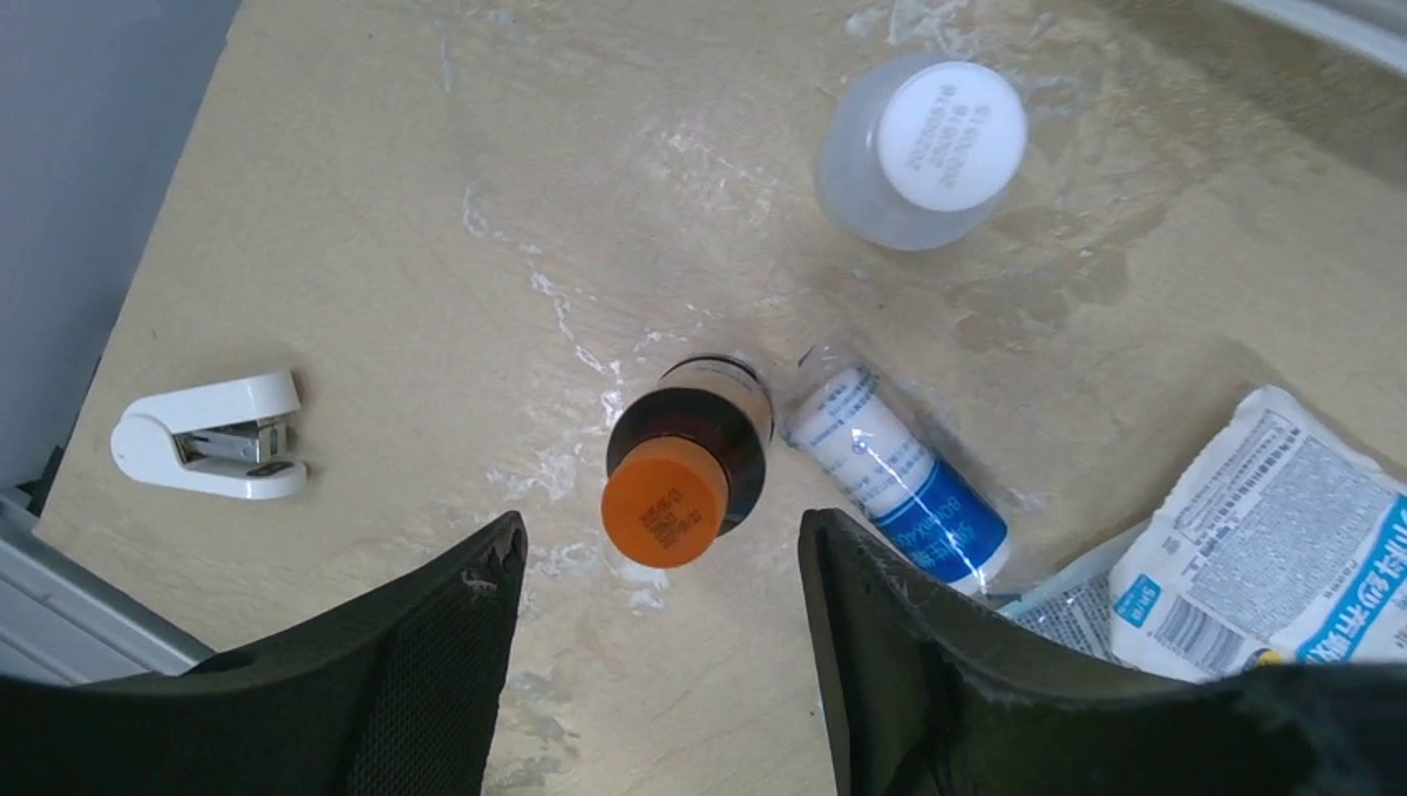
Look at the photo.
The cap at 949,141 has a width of 0.03 m.
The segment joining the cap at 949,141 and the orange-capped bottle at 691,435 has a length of 0.09 m.
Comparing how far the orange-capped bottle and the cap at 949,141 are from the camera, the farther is the orange-capped bottle.
